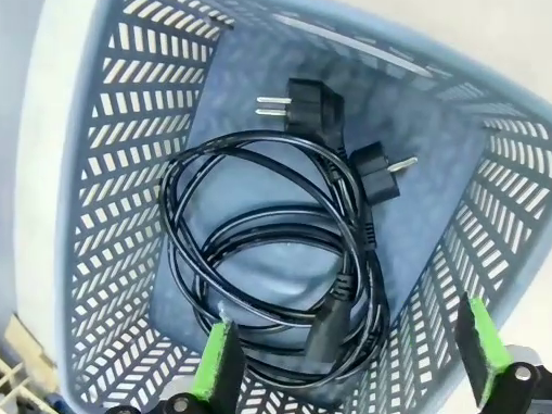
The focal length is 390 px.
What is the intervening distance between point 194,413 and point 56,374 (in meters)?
2.648

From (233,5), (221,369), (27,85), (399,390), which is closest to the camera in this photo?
(221,369)

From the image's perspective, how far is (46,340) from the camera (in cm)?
203.4

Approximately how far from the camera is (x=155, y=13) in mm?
188

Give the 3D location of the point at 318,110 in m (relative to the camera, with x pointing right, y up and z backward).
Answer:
(0.025, 0.057, -0.227)

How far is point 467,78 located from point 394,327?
204mm

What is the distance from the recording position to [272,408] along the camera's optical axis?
0.318m

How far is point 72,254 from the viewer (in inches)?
8.37

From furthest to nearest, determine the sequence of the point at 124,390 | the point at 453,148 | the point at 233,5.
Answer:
the point at 124,390
the point at 453,148
the point at 233,5

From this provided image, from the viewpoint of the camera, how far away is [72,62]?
4.606 ft

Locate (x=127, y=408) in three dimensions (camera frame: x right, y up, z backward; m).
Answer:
(-0.041, -0.054, -0.093)

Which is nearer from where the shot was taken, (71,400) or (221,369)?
(221,369)

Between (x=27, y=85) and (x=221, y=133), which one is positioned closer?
(x=221, y=133)

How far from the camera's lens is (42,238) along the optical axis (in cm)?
176.1

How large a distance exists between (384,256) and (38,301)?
2250mm

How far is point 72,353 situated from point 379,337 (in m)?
0.228

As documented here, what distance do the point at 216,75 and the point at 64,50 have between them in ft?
4.970

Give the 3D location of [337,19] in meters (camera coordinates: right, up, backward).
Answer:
(0.022, 0.070, -0.134)

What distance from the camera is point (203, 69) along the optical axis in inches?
10.50

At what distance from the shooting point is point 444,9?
0.731 feet

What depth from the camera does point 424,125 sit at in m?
0.245

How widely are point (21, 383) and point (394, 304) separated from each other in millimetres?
2939

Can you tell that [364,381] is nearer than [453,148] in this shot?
No
